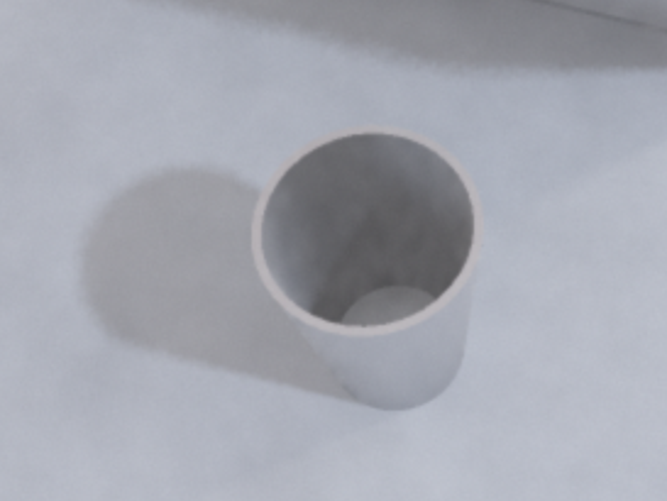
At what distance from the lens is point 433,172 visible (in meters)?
0.49

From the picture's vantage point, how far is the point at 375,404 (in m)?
0.55

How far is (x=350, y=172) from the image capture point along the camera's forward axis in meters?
0.50

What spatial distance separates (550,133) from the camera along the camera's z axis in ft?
1.96
